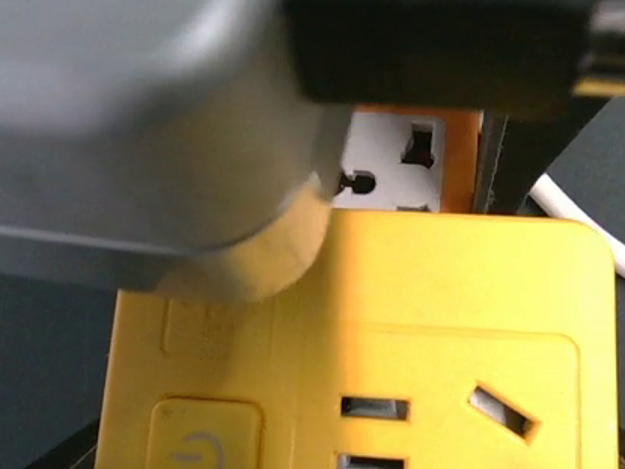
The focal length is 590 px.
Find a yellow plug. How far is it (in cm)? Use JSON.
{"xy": [399, 419], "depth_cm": 7.2}
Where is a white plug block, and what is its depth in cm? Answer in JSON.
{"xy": [392, 162], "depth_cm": 14.0}
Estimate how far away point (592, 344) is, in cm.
7.3
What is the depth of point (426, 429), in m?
0.071
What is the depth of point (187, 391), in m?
0.074
